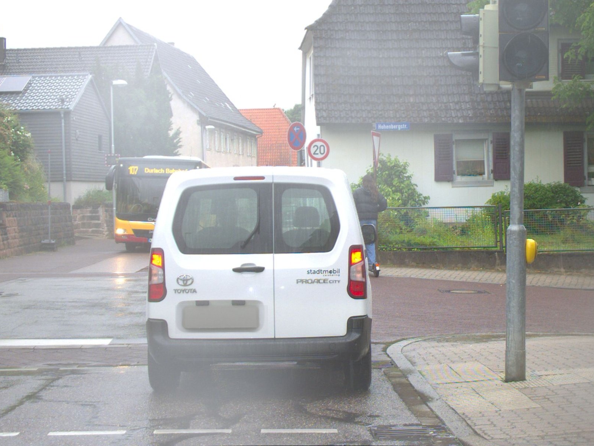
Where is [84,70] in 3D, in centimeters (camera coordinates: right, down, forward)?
(-1088, -773, 6514)

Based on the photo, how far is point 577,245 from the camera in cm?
2860

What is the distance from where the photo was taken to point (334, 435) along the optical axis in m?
9.32

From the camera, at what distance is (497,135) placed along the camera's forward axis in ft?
112

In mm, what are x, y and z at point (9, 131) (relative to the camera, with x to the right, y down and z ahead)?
(-8324, -2644, 36937)

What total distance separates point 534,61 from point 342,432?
27.1 metres

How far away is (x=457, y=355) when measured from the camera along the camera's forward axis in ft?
41.1

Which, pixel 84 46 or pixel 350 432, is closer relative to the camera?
pixel 350 432

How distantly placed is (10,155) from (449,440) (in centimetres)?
2997

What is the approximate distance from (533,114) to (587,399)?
25239mm

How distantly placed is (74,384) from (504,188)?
24.5 metres

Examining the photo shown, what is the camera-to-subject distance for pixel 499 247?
24.3 metres

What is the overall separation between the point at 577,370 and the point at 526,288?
1061 cm

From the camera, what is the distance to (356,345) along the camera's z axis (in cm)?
959

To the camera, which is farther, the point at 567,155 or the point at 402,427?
the point at 567,155

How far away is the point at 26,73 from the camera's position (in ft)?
214

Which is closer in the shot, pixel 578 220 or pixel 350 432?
pixel 350 432

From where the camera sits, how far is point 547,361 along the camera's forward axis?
11675mm

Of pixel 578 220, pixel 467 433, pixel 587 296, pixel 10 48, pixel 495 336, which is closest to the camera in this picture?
pixel 467 433

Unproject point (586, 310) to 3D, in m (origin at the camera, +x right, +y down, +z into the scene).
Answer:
(4.10, 1.22, 17.97)

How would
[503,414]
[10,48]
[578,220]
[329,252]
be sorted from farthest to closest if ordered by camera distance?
1. [10,48]
2. [578,220]
3. [329,252]
4. [503,414]

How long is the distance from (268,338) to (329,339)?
46cm

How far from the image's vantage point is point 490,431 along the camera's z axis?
328 inches
